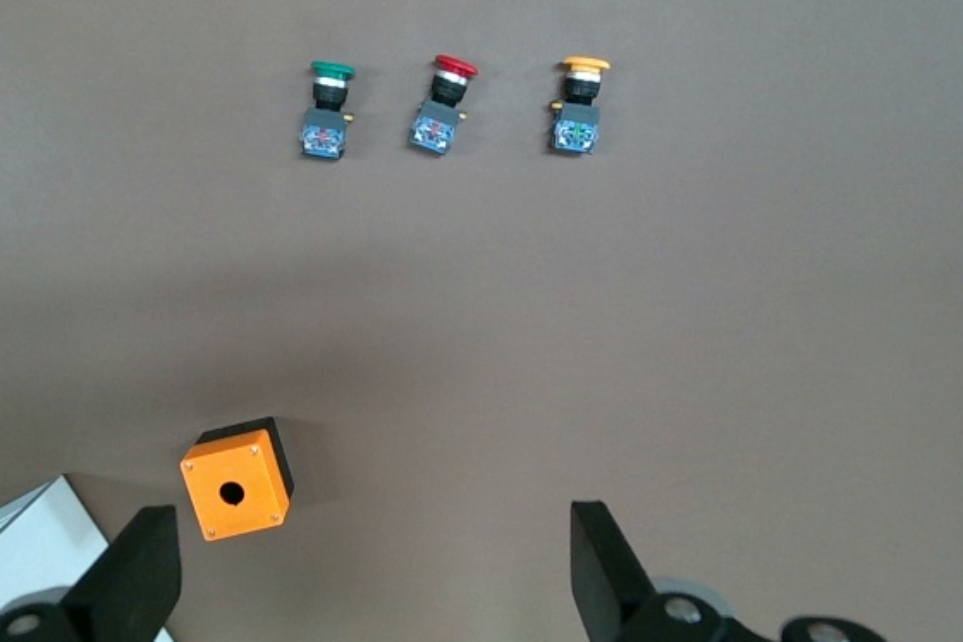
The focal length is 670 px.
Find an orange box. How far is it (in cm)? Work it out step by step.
Pixel: (236, 472)
Edge pixels: (225, 427), (250, 531)
Size in pixels = √((250 - 225)² + (531 - 427)²) = 107 px
Real size ≈ 9.6 cm
Distance = focal length × real size / size in pixels = 670 × 9.6 / 107 = 60.1 cm
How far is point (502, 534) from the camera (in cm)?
65.0
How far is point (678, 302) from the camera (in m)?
0.611
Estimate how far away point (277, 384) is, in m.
0.623
